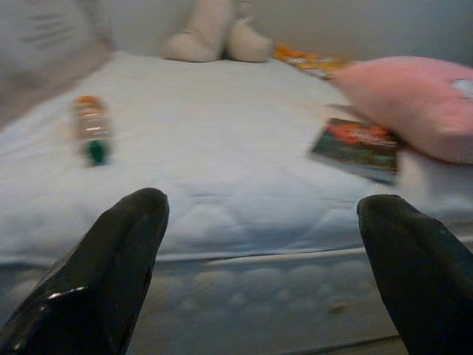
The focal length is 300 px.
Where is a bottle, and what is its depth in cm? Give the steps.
Pixel: (92, 122)
Endpoints: (78, 132), (109, 128)
Span in pixels = sqrt((109 - 78)^2 + (132 - 128)^2) = 31 px
Actual span ≈ 5.0 cm
Depth = focal length * actual span / span in pixels = 300 * 5.0 / 31 = 48.4 cm
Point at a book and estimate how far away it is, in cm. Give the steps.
Pixel: (363, 149)
Endpoints: (320, 135), (397, 159)
Span in pixels = sqrt((397 - 320)^2 + (159 - 135)^2) = 81 px
Actual span ≈ 13.5 cm
Depth = focal length * actual span / span in pixels = 300 * 13.5 / 81 = 50.0 cm
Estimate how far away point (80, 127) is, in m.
0.450
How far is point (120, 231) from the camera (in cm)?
6.9
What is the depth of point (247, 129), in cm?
58.5
